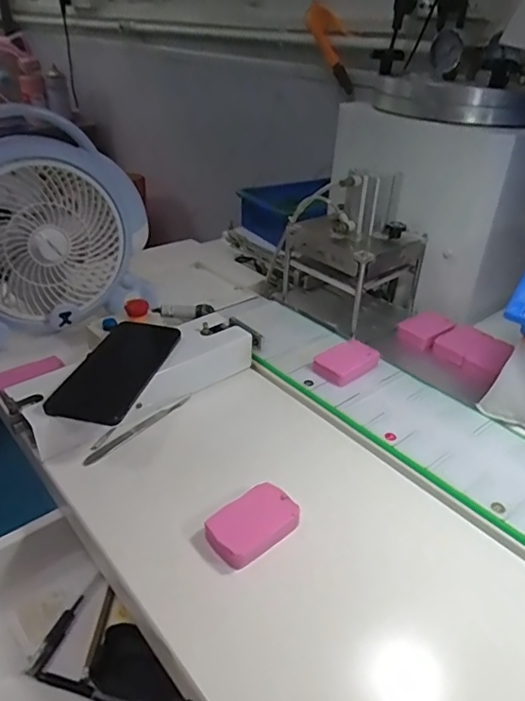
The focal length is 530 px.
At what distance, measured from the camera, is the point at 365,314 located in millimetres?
786

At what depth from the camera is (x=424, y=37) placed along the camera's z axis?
0.924m

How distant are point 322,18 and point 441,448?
38.11 inches

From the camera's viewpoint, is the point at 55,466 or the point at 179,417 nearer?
the point at 55,466

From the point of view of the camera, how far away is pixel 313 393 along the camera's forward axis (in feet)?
1.932

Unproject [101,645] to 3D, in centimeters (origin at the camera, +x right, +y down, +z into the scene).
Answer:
(-13.7, 25.1, 45.4)

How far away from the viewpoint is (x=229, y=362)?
0.612 metres

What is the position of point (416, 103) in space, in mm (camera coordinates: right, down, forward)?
(211, -338, 730)

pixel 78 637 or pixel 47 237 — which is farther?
pixel 47 237

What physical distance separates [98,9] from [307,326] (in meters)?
1.767

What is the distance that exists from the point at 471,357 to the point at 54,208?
539 millimetres

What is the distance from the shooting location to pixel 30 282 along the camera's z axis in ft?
2.099

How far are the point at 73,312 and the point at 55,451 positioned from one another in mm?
234

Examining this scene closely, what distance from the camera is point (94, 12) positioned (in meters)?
1.855

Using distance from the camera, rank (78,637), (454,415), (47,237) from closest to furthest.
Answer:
(78,637) < (454,415) < (47,237)

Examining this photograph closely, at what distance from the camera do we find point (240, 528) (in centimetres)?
41.8

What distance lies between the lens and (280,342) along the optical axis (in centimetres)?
66.6

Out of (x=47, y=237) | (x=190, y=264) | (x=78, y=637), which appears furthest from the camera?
(x=190, y=264)

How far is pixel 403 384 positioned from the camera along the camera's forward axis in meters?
0.603

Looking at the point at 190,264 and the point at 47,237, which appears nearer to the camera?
the point at 47,237

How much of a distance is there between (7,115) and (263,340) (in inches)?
14.99

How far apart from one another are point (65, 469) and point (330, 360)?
0.307 m

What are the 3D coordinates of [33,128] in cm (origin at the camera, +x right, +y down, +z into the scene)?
(-26.9, -26.1, 62.5)
